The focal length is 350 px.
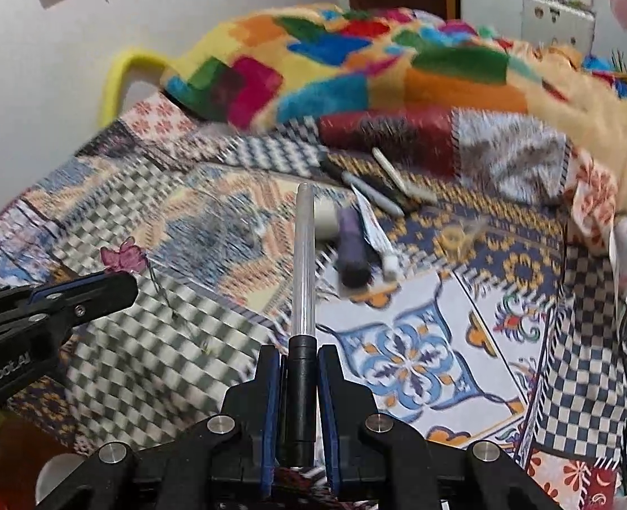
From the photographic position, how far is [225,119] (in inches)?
26.07

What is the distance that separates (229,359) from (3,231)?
43.4 cm

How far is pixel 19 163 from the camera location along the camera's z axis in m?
0.862

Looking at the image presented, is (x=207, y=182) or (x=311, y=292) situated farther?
(x=207, y=182)

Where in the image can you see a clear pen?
(305, 260)

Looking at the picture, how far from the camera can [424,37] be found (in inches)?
29.58

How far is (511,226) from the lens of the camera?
0.319 metres

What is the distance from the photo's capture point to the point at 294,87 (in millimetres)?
599

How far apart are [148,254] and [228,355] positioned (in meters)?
0.168

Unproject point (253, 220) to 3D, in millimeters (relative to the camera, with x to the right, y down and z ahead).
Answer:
(-64, -37, 369)

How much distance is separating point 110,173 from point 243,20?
552mm

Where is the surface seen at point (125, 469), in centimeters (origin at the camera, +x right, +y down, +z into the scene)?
(-3.9, 4.4, 5.4)

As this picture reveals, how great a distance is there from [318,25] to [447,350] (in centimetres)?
87.2

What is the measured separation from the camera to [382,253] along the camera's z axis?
301mm

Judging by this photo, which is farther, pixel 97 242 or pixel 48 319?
pixel 97 242

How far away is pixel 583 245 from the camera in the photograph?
1.003 ft

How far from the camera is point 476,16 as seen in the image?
4.771 feet
